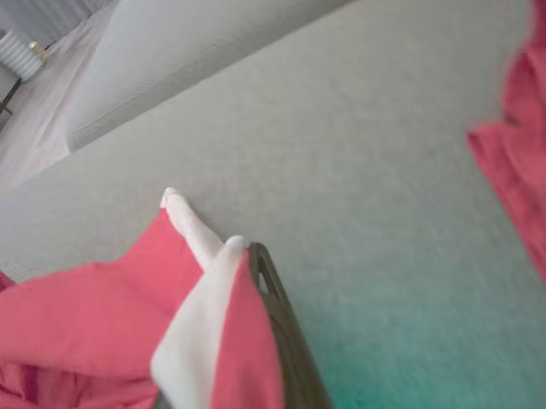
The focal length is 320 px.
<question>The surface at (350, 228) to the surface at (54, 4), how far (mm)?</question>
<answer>4285 mm</answer>
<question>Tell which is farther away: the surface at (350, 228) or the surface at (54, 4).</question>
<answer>The surface at (54, 4)</answer>
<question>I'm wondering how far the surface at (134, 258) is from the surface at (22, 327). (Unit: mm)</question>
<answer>61 mm</answer>
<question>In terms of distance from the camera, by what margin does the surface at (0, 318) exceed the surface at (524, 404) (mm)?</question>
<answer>45 mm</answer>
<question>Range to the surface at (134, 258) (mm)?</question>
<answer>168 mm</answer>
